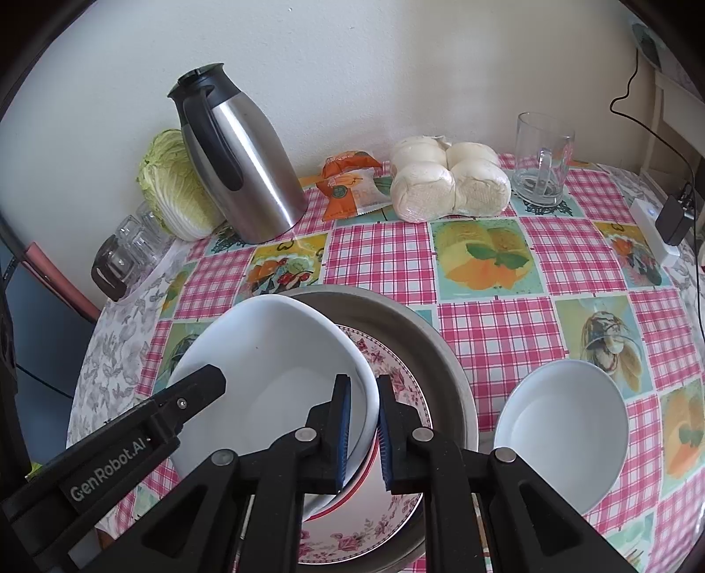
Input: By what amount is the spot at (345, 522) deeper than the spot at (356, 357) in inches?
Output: ~1.4 inches
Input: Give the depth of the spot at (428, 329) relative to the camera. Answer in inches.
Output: ~7.2 inches
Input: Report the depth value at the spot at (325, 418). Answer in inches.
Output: ~3.5 inches
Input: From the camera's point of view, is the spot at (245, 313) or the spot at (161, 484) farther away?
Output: the spot at (161, 484)
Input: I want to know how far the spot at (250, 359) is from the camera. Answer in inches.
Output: ~5.7 inches
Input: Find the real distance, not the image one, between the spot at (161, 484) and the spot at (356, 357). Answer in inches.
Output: ~12.7 inches
